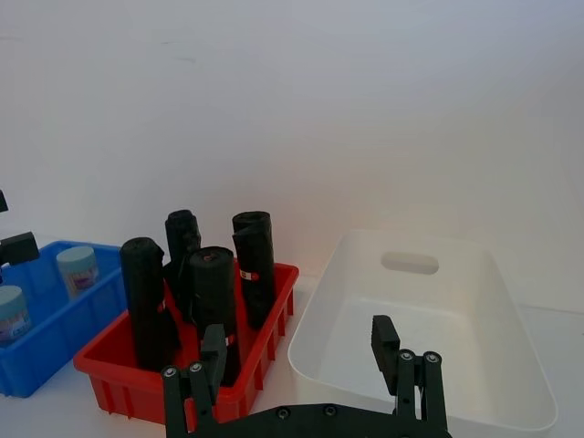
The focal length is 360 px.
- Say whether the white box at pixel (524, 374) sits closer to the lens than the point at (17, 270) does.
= Yes.
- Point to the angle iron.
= Not visible.
